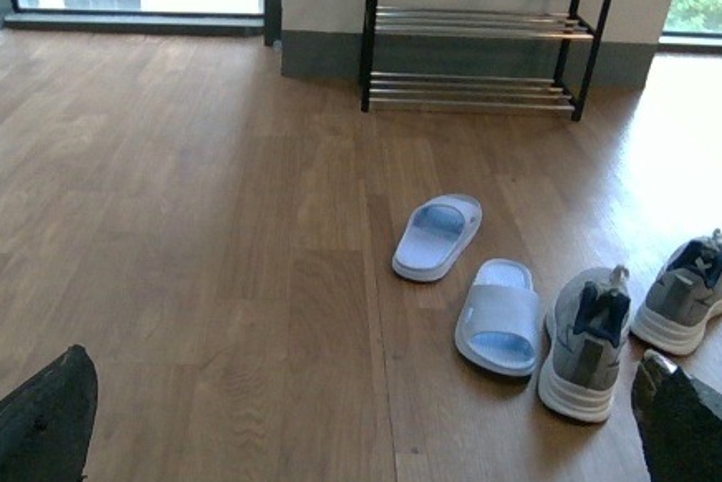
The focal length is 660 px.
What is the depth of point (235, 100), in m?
1.538
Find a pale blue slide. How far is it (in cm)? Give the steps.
Position in the image: (499, 315)
Endpoints: (462, 309), (540, 324)
Size in the image = √((540 − 462)² + (324 − 309)²) = 79 px
Physical size ≈ 9.8 cm
Distance from the camera = focal length × physical size / size in the image = 660 × 9.8 / 79 = 81.9 cm
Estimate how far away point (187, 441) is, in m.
0.703
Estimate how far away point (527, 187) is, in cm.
118.8
